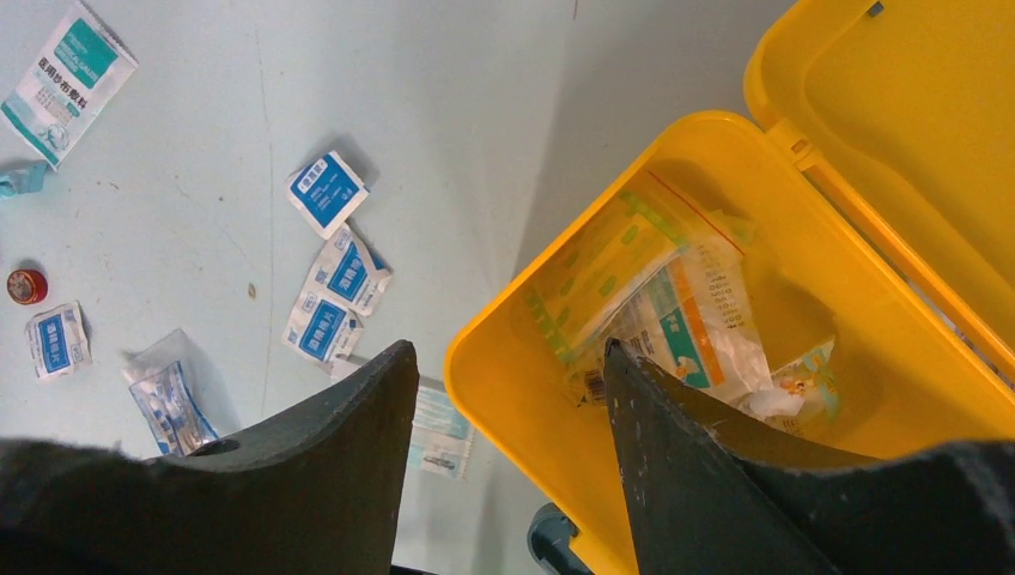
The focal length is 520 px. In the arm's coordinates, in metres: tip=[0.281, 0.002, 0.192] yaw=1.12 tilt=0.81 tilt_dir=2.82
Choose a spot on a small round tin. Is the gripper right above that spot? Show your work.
Small round tin: at (26, 282)
Going straight down, the gripper lands at: (546, 299)
Offset right in the image ≈ -0.377 m
Offset up in the image ≈ 0.005 m
Image right, in the arm's axes = (cos(yaw), sin(yaw)) = (cos(1.12), sin(1.12)) = (0.436, 0.900)
Image up, in the arm's axes = (-sin(yaw), cos(yaw)) = (-0.900, 0.436)
Move = offset right × image right + offset up × image up = -0.377 × (0.436, 0.900) + 0.005 × (-0.900, 0.436) = (-0.169, -0.337) m
Target = tip + move = (0.281, 0.002) + (-0.169, -0.337) = (0.112, -0.335) m
Distance to move = √((-0.169)² + (-0.337)²) = 0.377 m
Lined up (within 0.02 m)? 0.377 ≥ 0.02, so no
